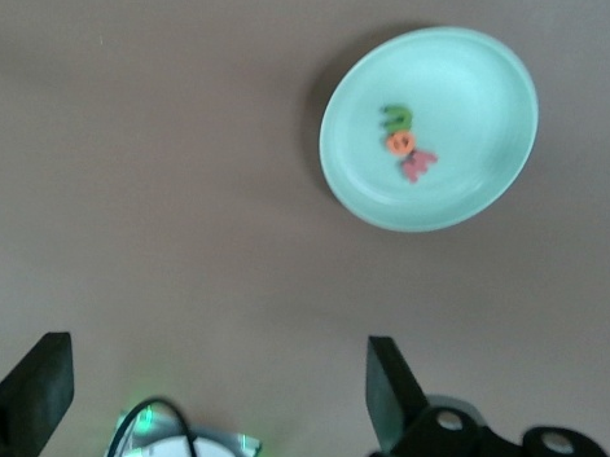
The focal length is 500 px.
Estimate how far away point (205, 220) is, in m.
0.53
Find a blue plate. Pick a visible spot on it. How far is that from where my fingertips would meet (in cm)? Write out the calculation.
Where the fingertips would meet: pixel (223, 347), depth: about 16.4 cm
Blue plate: pixel (468, 91), depth: about 45.9 cm
Ahead = object depth - fingertip depth = 45.9 - 16.4 = 29.5 cm
Right of the fingertips: about 20.5 cm
Down from the fingertips: about -12.8 cm
Straight-line distance = sqrt(ahead^2 + right^2 + down^2) = sqrt(29.5^2 + 20.5^2 + (-12.8)^2) = 38.1 cm
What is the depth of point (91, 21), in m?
0.44
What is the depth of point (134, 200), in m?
0.52
